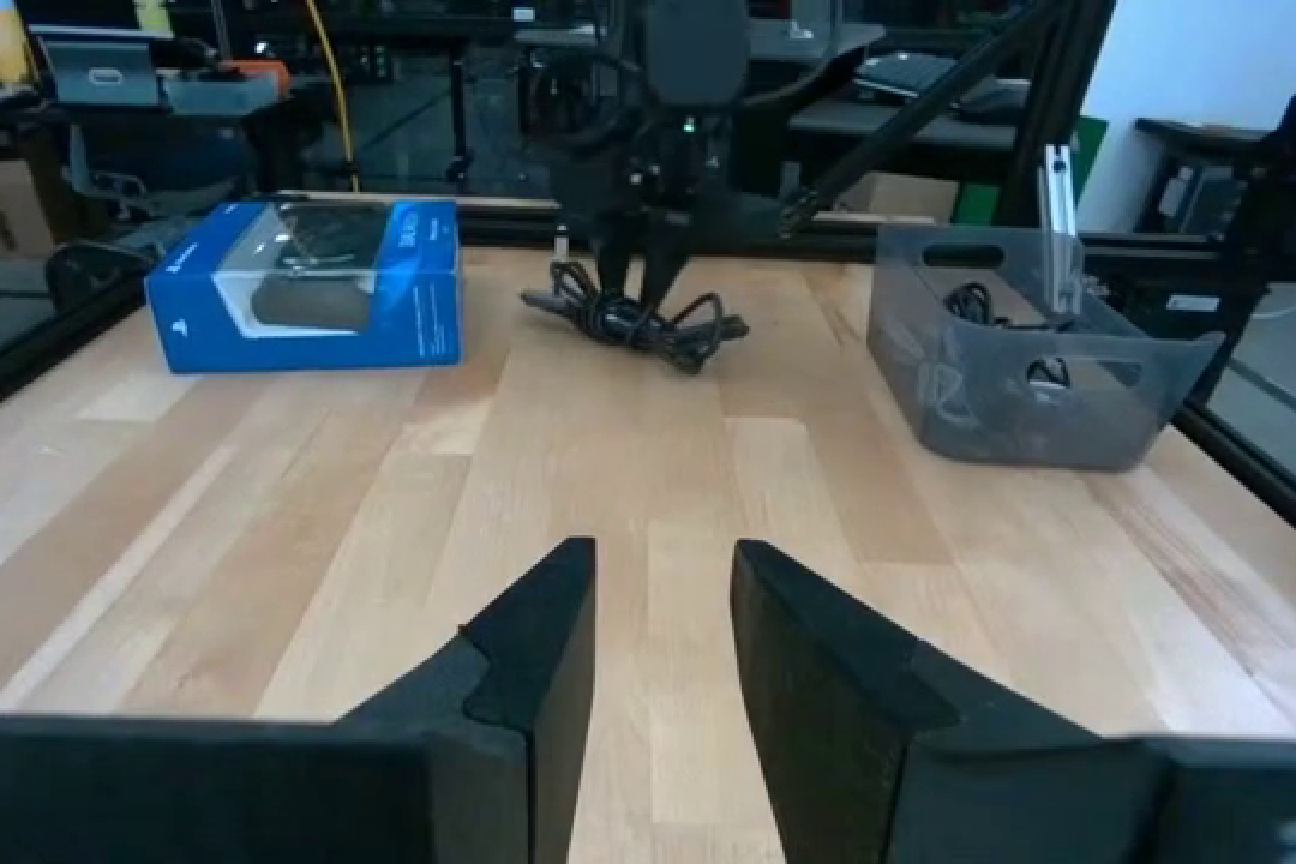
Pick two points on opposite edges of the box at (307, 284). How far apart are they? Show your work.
Actual size ≈ 18.9 cm
Endpoints: (147, 289), (459, 280)
Size in the image = sqrt((459 - 147)^2 + (289 - 280)^2) = 312 px
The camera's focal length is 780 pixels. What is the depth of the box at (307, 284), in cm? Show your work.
Depth = focal length * actual size / size in the image = 780 * 18.9 / 312 = 47.2 cm
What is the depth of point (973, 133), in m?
0.957
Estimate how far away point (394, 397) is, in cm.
48.8
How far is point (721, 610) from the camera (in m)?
0.330
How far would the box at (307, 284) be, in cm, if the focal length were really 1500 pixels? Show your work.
Depth = focal length * actual size / size in the image = 1500 * 18.9 / 312 = 90.9 cm
